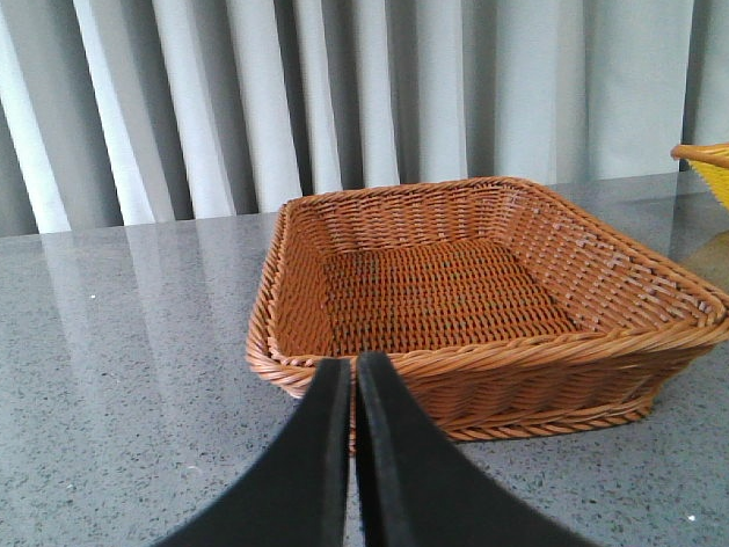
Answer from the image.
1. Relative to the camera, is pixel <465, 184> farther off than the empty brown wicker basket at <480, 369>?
yes
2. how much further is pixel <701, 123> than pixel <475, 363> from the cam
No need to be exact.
49cm
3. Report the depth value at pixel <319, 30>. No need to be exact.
69cm
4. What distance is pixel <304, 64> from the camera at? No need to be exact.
71cm
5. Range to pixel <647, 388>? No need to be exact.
29cm
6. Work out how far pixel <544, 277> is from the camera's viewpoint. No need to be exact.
45cm
